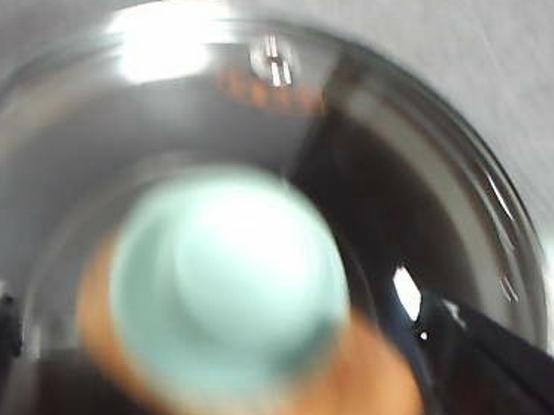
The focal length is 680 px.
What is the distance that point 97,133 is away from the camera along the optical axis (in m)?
0.171

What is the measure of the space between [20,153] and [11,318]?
56 mm

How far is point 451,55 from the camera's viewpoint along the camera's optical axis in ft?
1.185

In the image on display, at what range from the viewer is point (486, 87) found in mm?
359

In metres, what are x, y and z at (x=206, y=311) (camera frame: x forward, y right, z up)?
(0.124, -0.013, -0.019)

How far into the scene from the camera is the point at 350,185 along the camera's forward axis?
0.188 metres

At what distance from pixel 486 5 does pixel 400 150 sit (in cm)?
22.7

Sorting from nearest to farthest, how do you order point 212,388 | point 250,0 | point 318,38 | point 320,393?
point 212,388, point 320,393, point 318,38, point 250,0

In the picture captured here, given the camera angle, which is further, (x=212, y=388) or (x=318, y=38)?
(x=318, y=38)

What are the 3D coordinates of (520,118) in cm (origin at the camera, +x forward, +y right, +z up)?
(35.7, 12.4, 4.6)

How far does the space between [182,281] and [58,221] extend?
59mm

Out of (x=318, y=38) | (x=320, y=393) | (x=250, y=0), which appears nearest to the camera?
(x=320, y=393)

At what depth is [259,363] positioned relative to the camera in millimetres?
131

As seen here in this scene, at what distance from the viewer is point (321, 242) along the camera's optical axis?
0.136 metres

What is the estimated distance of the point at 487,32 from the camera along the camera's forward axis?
369mm

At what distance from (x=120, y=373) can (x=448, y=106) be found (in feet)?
0.359

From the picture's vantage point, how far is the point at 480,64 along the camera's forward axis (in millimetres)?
362

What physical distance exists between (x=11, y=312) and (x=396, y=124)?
0.362 feet

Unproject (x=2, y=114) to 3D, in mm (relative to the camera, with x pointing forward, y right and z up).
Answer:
(161, -67, 23)

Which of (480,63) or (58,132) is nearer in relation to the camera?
(58,132)

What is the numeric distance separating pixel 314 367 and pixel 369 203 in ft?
0.200

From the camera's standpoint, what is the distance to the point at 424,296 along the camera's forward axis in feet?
0.415

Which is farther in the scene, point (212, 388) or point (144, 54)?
point (144, 54)
